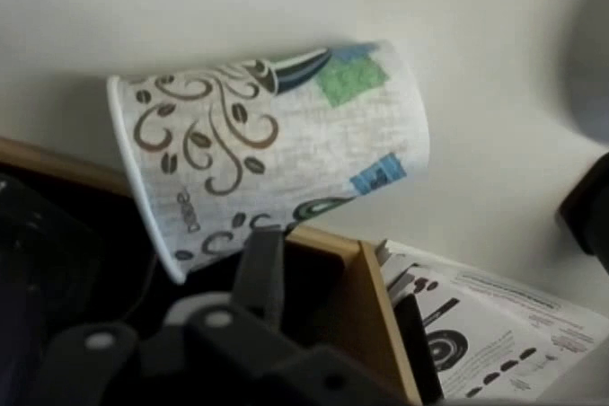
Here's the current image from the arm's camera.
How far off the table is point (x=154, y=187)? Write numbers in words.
eight centimetres

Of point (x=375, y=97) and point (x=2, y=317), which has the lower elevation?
point (x=375, y=97)

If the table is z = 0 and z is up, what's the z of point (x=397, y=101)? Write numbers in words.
five centimetres

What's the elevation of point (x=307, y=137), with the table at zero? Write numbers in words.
six centimetres

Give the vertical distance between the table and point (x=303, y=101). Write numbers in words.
five centimetres

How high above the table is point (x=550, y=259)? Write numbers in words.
zero centimetres

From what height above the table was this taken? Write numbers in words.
twenty-seven centimetres

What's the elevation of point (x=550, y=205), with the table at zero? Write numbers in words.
zero centimetres

